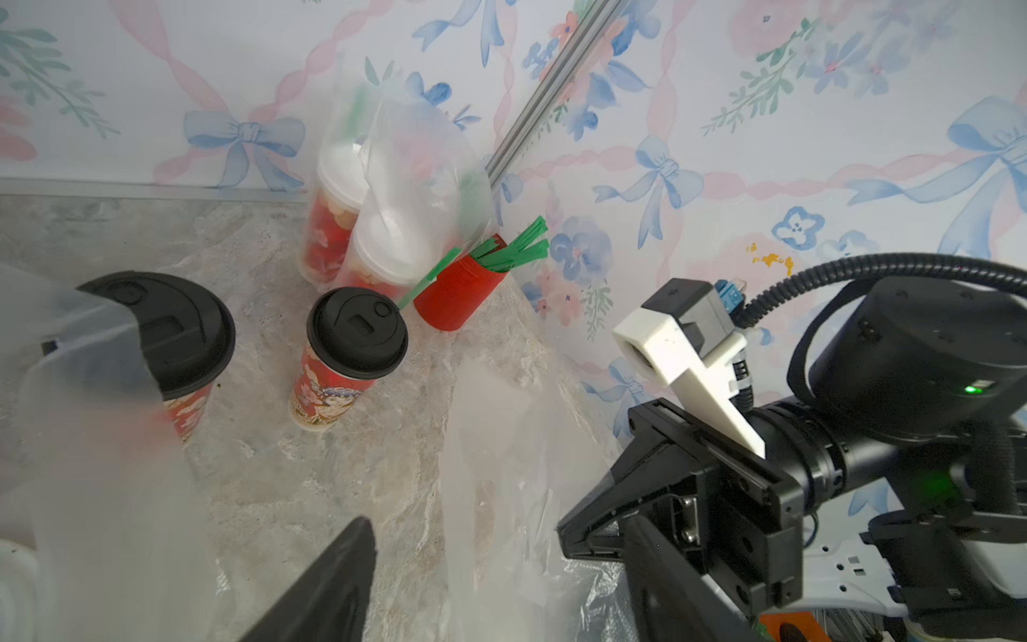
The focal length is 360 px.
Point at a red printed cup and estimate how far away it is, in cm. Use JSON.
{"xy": [358, 339], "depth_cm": 30.7}
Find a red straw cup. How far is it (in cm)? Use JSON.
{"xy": [465, 284], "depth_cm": 55.5}
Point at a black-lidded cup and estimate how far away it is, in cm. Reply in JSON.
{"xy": [187, 326], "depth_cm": 23.7}
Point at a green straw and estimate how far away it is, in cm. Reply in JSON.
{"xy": [454, 252], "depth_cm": 36.5}
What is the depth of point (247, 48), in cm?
41.6
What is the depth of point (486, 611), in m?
0.432
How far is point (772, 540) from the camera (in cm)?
15.9
